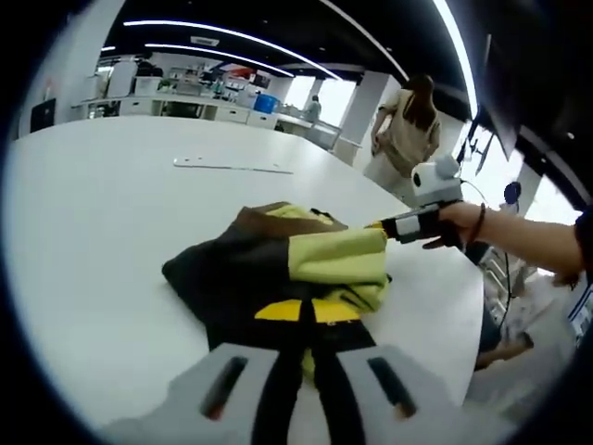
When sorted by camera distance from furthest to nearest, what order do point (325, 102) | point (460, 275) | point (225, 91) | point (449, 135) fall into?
point (325, 102), point (225, 91), point (449, 135), point (460, 275)

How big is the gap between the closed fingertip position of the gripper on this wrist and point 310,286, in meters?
0.014

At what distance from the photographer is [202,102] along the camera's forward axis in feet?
5.757

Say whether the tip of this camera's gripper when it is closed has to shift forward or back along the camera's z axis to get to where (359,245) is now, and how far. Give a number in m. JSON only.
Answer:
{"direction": "forward", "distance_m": 0.028}

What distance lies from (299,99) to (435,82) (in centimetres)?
450.4

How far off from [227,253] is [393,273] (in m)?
0.260

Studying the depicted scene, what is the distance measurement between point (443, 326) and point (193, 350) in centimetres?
31.9

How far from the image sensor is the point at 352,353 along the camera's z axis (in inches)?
2.38

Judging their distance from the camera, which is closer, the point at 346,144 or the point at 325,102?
the point at 346,144

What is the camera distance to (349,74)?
4.544 m

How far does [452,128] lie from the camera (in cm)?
352.4

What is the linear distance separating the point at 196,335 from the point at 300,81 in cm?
747.2

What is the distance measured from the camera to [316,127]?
8.898 ft

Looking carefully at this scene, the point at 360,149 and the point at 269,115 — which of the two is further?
the point at 360,149

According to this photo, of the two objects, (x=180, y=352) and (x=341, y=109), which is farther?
(x=341, y=109)

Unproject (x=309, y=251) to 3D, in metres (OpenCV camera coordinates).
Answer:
(0.003, 0.024, 0.141)

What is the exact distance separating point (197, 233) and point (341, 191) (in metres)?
0.401

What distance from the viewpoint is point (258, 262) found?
5.18 inches

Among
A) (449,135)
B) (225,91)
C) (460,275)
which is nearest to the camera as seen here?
(460,275)

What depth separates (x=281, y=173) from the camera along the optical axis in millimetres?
474

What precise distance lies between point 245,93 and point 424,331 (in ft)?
10.676

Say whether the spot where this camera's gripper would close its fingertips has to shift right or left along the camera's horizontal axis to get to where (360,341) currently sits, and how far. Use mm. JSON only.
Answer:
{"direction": "right", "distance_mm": 26}

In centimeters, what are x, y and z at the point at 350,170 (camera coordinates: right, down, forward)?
(20.1, -21.3, 83.3)

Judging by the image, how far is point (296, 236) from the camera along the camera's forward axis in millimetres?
149

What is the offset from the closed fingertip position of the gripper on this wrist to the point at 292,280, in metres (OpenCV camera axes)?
(-0.007, -0.006, 0.010)

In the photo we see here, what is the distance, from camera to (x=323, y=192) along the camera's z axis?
0.469 metres

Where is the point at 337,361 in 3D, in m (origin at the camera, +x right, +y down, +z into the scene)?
(0.012, 0.053, 0.058)
